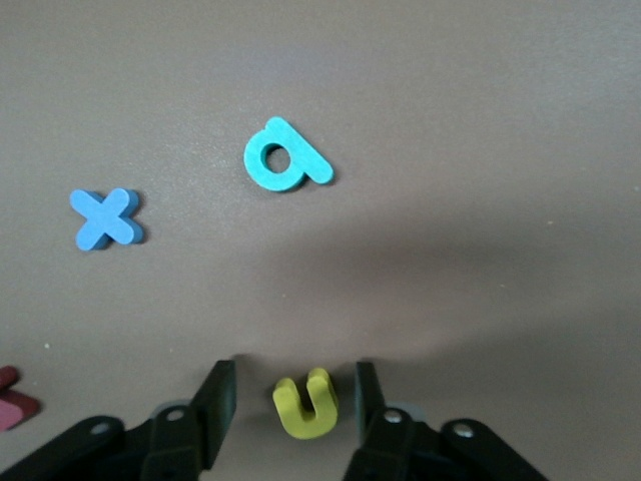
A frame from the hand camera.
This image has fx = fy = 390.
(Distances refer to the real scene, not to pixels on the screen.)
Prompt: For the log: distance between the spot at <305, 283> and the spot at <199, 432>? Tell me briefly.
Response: approx 6.6 centimeters

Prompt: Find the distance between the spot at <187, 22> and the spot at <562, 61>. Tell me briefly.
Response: Around 14.7 centimeters.

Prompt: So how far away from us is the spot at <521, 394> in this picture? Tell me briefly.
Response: 15.6 centimeters, roughly.

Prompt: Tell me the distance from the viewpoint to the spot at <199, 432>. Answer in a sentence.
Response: It's about 11.7 centimeters away.

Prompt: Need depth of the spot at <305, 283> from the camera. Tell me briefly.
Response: Looks like 15.8 centimeters.

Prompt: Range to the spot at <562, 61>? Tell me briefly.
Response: Estimated at 14.6 centimeters.

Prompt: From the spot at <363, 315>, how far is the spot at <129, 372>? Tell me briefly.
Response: Around 10.3 centimeters.

